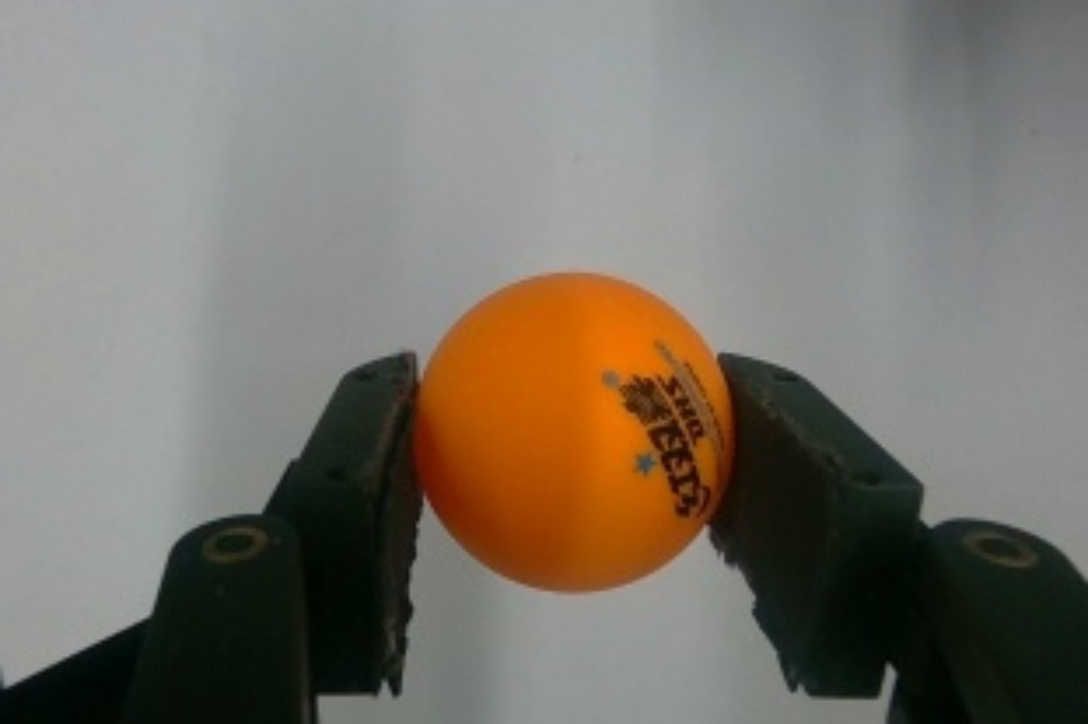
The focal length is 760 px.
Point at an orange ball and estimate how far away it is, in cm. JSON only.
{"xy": [575, 403], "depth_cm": 7.3}
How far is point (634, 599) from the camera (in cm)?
22.9
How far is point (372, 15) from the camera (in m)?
0.271
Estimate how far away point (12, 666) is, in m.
0.264
